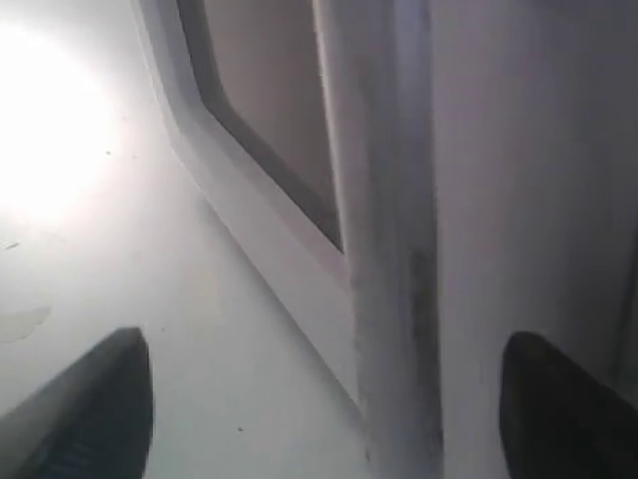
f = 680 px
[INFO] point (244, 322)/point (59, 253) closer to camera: point (244, 322)
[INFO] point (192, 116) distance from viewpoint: 390 mm
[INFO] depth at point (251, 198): 329 mm
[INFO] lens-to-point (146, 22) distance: 367 mm
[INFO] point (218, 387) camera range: 324 mm
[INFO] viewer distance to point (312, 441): 299 mm
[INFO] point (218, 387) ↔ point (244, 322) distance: 42 mm
